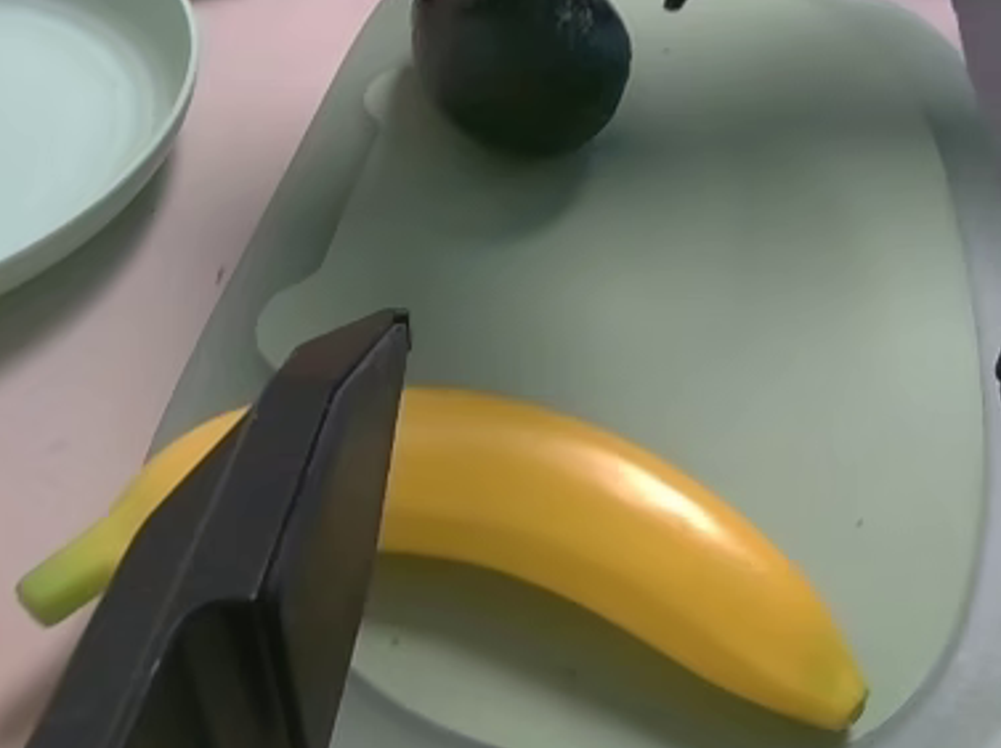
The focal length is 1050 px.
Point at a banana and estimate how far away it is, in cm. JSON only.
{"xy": [516, 489], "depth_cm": 19.5}
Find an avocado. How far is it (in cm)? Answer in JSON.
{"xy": [521, 51], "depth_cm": 27.2}
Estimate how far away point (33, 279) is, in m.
0.262
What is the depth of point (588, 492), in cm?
19.6
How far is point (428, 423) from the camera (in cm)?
20.0
